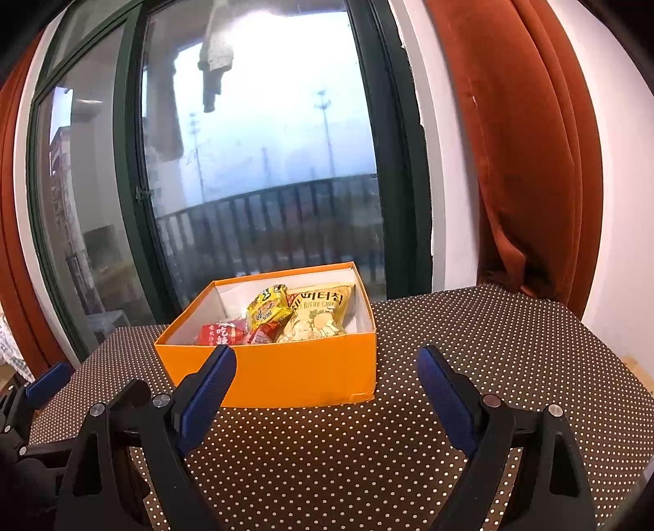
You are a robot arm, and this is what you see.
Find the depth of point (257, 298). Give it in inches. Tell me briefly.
17.8 in.

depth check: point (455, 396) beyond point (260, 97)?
no

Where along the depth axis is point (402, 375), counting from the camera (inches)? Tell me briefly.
About 13.2 in.

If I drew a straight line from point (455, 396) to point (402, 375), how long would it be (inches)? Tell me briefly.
Approximately 11.2 in.

